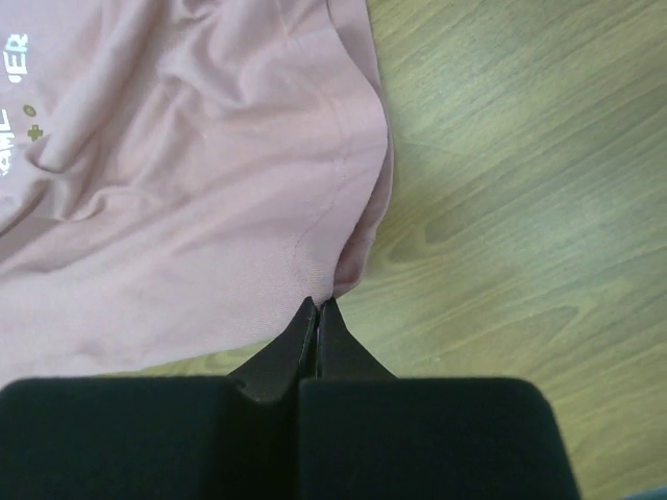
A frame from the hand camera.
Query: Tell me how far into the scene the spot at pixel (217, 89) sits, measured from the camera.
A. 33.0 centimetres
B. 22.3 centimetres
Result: B
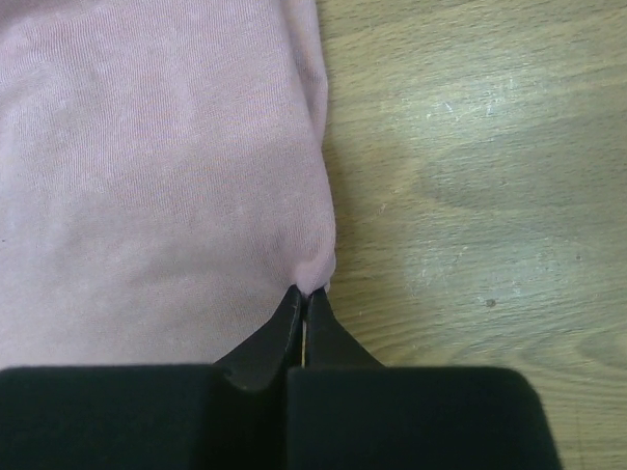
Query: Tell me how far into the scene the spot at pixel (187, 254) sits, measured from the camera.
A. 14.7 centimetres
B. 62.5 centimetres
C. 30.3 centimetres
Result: A
